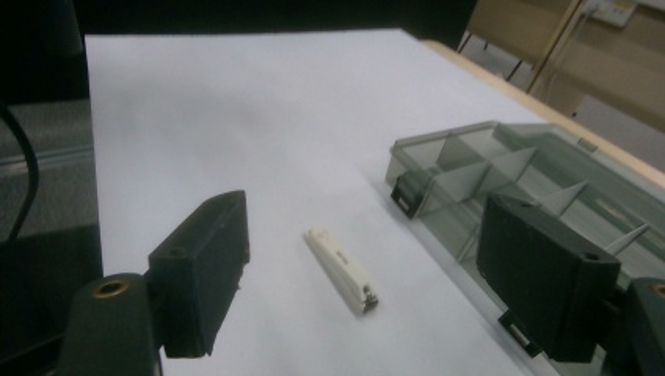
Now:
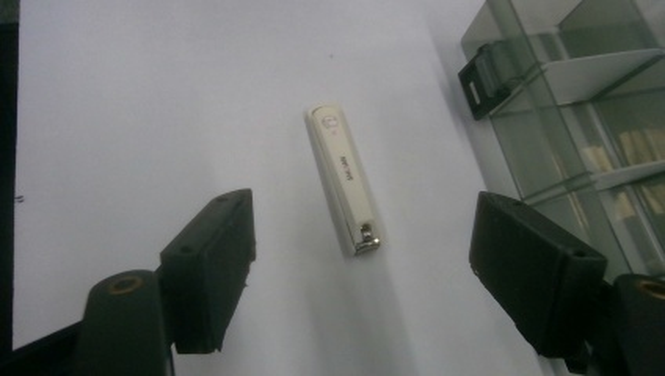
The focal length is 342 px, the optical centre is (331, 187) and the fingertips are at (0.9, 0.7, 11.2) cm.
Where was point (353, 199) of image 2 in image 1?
[352, 273]
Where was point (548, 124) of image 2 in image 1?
[456, 214]
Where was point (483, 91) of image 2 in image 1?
[408, 200]
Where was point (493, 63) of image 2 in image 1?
[407, 183]
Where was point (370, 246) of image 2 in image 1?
[372, 303]
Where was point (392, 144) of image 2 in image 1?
[365, 243]
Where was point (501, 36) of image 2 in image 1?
[406, 170]
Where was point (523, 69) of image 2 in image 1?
[424, 183]
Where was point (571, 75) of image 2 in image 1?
[451, 182]
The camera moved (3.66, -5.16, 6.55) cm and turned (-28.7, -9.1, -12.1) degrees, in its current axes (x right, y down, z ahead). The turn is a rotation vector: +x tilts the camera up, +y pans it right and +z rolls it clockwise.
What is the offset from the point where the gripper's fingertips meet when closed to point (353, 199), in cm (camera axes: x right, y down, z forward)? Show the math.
In image 1: (352, 273)
Lens distortion: small
Without the rotation = (352, 273) rotated by (28.7, 9.1, 12.1) degrees = (408, 108)
Disparity in y = 108 - 199 = -91 px
Pixels from centre = 108 - 187 = -79 px
Depth = (focal length · move down - pixels from centre · move ahead) / disparity = (342 · (-5.16) - (-79) · 6.55) / (-91) = (-1764.72 - (-517.45)) / (-91) = -1247.27 / (-91) = 13.7 cm
Right of the camera = (x - centre x) · depth / focal length = (353 - 331) · 13.7 / 342 = 0.9 cm
Down from the camera = (y - centre y) · depth / focal length = (199 - 187) · 13.7 / 342 = 0.5 cm
From the fingertips = (right, down, depth) - fingertips = (0.9, 0.5, 13.7) - (0.9, 0.7, 11.2) = (0.0, -0.2, 2.5) cm
Would the fingertips close on that exact spot? no
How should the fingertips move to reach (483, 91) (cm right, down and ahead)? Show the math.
In image 1: (408, 200)
Lens distortion: small
Without the rotation = (408, 200) rotated by (28.7, 9.1, 12.1) degrees = (495, 39)
Disparity in y = 39 - 91 = -52 px
Pixels from centre = 39 - 187 = -148 px
Depth = (focal length · move down - pixels from centre · move ahead) / disparity = (342 · (-5.16) - (-148) · 6.55) / (-52) = (-1764.72 - (-969.4)) / (-52) = -795.32 / (-52) = 15.3 cm
Right of the camera = (x - centre x) · depth / focal length = (483 - 331) · 15.3 / 342 = 6.8 cm
Down from the camera = (y - centre y) · depth / focal length = (91 - 187) · 15.3 / 342 = -4.3 cm
From the fingertips = (right, down, depth) - fingertips = (6.8, -4.3, 15.3) - (0.9, 0.7, 11.2) = (5.9, -5.0, 4.1) cm
Would the fingertips close on that exact spot? no
